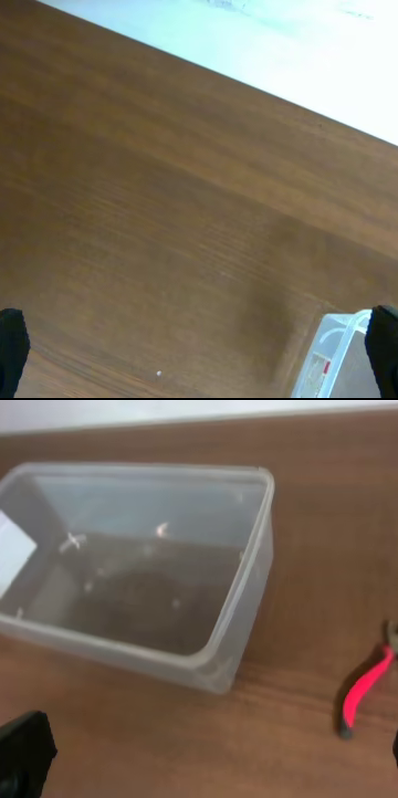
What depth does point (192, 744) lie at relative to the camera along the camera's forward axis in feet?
0.988

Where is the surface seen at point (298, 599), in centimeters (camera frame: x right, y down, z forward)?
(9.7, 0.1, 34.6)

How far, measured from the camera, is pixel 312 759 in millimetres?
268

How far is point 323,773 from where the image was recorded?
0.261 meters

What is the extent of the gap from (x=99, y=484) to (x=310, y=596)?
0.250 metres

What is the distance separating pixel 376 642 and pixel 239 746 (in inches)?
5.76

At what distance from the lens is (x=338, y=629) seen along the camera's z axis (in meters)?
0.317

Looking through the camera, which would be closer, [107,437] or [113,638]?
[113,638]

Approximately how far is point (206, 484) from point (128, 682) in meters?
0.202

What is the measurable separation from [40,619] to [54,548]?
103mm

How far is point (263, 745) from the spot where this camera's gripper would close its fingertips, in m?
0.212

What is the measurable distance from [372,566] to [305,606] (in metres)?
0.078

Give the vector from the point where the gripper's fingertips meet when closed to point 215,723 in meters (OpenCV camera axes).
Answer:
(0.010, 0.071, 0.210)

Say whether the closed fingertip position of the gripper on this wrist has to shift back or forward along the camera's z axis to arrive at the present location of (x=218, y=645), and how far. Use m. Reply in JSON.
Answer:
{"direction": "forward", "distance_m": 0.142}

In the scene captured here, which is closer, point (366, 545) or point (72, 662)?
point (366, 545)

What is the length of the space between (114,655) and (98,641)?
4.1 cm

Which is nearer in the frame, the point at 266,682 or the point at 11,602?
the point at 266,682

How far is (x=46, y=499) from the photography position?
1.475 feet

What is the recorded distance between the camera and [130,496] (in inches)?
15.35

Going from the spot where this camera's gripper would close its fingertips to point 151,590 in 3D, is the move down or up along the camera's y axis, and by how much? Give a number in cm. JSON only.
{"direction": "up", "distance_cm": 4.4}

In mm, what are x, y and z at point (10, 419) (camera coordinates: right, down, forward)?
(-364, -349, 712)

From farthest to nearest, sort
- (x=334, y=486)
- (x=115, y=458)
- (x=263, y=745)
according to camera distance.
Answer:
(x=115, y=458)
(x=334, y=486)
(x=263, y=745)

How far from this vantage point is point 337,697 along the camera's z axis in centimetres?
28.7

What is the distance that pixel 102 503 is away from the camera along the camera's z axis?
420mm

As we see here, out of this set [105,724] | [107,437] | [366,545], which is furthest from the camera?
[107,437]

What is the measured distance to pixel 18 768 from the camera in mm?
83

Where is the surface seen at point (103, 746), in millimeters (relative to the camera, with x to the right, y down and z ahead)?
(-84, 131, 323)
